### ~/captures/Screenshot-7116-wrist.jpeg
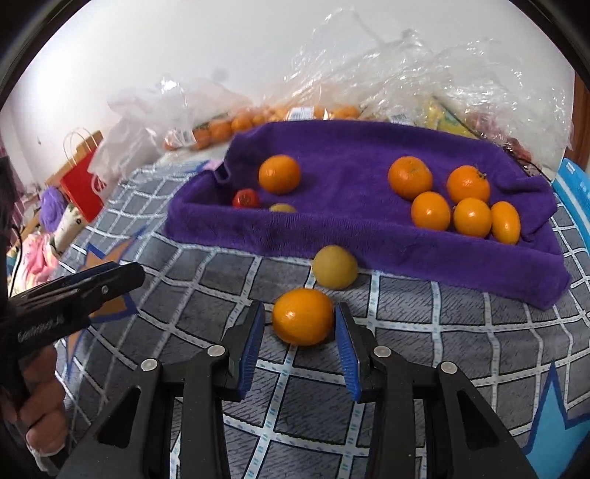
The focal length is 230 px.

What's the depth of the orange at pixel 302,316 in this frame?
Roughly 0.106 meters from the viewpoint.
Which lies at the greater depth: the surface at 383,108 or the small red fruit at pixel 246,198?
It would be the surface at 383,108.
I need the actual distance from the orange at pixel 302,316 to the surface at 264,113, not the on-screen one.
They're about 0.400 meters apart.
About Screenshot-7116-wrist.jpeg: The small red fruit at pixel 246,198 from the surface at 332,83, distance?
Approximately 0.273 meters.
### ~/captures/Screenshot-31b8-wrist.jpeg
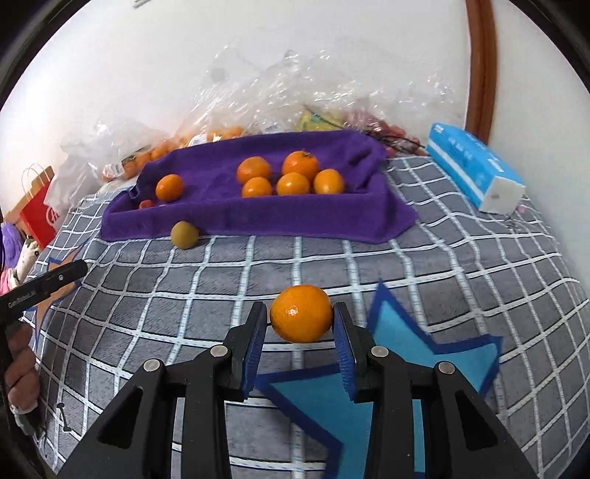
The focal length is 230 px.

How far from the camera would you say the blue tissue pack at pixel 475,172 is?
The blue tissue pack at pixel 475,172 sits about 0.203 meters away.
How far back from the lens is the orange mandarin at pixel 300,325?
0.105 meters, roughly.
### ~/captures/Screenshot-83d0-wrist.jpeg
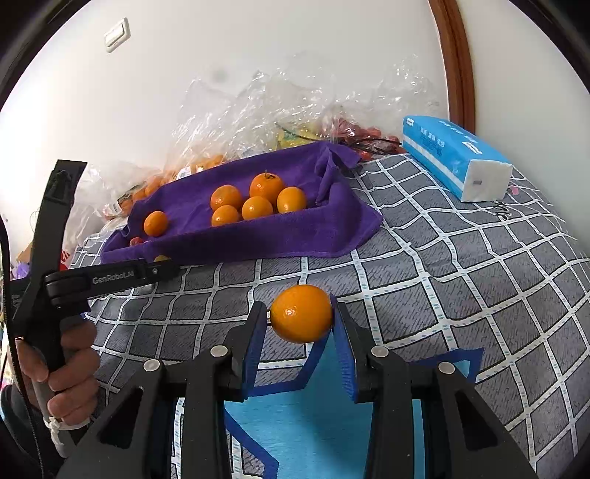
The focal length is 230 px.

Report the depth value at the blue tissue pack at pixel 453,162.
Estimated at 0.192 meters.
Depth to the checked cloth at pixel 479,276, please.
The checked cloth at pixel 479,276 sits about 0.129 meters away.
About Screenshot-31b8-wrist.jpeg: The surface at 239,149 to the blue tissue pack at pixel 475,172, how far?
Best guess: 0.352 meters.
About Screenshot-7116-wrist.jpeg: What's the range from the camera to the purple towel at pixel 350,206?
That's 0.189 meters.
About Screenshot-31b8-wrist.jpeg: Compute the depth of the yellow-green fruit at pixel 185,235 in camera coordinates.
The camera is 0.196 meters from the yellow-green fruit at pixel 185,235.
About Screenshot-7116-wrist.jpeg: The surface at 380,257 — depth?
Its depth is about 0.137 meters.
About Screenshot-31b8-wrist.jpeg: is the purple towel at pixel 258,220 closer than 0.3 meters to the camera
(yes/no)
Yes
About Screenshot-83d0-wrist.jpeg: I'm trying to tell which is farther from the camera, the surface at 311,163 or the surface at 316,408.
It would be the surface at 311,163.
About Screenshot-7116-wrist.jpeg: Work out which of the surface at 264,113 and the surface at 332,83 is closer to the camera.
I'd say the surface at 332,83.
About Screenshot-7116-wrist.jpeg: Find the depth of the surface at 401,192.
It's roughly 0.182 meters from the lens.
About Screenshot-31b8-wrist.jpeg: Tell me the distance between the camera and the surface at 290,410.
Depth: 0.099 meters.
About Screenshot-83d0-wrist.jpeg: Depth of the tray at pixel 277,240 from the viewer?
Looks like 0.198 meters.
